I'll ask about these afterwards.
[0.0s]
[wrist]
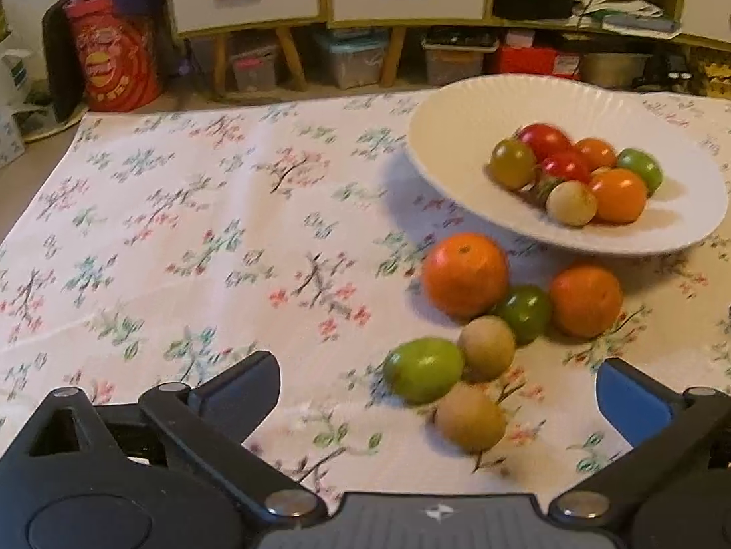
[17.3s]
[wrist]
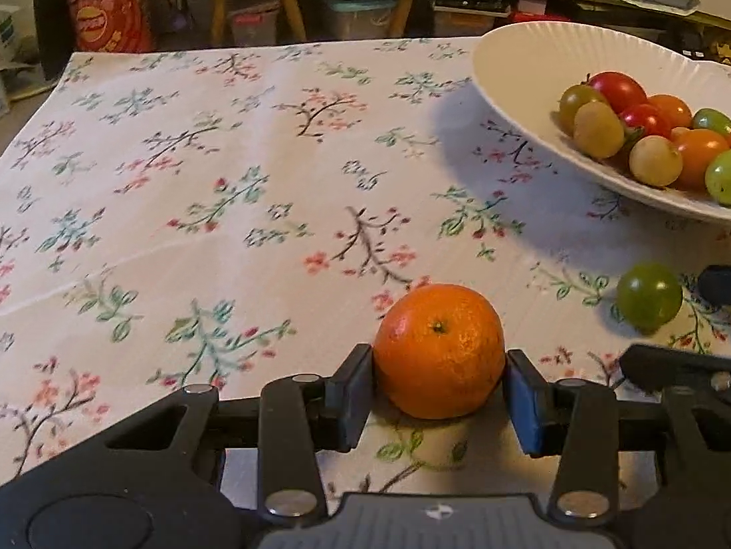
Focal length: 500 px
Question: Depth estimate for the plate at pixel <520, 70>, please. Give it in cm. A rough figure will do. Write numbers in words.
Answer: twenty-eight centimetres

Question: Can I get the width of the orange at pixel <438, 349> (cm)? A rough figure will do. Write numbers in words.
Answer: four centimetres

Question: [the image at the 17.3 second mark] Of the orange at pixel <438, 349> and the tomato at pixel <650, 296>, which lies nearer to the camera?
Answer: the orange

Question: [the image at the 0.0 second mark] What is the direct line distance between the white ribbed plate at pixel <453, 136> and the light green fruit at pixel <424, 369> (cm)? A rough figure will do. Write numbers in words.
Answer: seventeen centimetres

